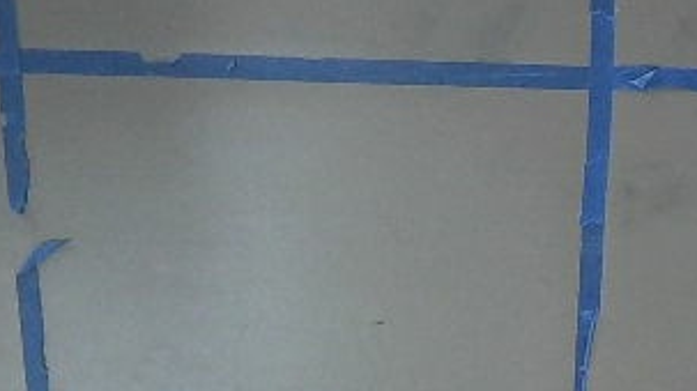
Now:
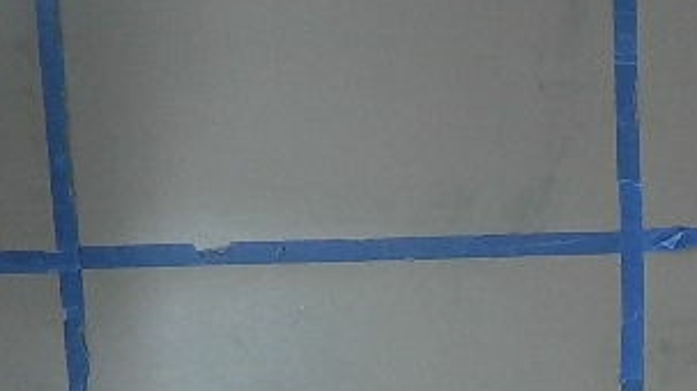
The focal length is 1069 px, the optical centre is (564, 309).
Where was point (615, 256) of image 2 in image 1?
[582, 92]
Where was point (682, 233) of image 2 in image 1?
[652, 72]
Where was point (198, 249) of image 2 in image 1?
[146, 59]
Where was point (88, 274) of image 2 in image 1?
[29, 79]
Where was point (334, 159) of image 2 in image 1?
out of view
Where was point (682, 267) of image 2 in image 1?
[650, 108]
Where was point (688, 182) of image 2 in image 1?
[663, 18]
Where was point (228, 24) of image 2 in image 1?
out of view
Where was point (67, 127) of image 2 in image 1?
out of view
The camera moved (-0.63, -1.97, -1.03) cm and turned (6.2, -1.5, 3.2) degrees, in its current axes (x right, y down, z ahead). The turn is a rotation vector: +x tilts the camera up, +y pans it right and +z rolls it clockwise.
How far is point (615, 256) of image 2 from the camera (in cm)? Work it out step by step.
Same point in image 1: (582, 92)
Lens distortion: small
Corrected for the turn = (582, 92) rotated by (-6.2, 1.5, -3.2) degrees = (601, 209)
Parallax in y = 209 - 256 = -47 px
Pixels from centre = 209 - 309 = -100 px
Depth = (focal length * move down - pixels from centre * move ahead) / parallax = (1069 * (-1.97) - (-100) * (-1.03)) / (-47) = (-2105.93 - 103) / (-47) = -2208.93 / (-47) = 47.0 cm
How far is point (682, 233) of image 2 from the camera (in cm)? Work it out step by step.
Same point in image 1: (652, 72)
Lens distortion: small
Corrected for the turn = (652, 72) rotated by (-6.2, 1.5, -3.2) degrees = (668, 185)
Parallax in y = 185 - 233 = -48 px
Pixels from centre = 185 - 309 = -124 px
Depth = (focal length * move down - pixels from centre * move ahead) / parallax = (1069 * (-1.97) - (-124) * (-1.03)) / (-48) = (-2105.93 - 127.72) / (-48) = -2233.65 / (-48) = 46.5 cm
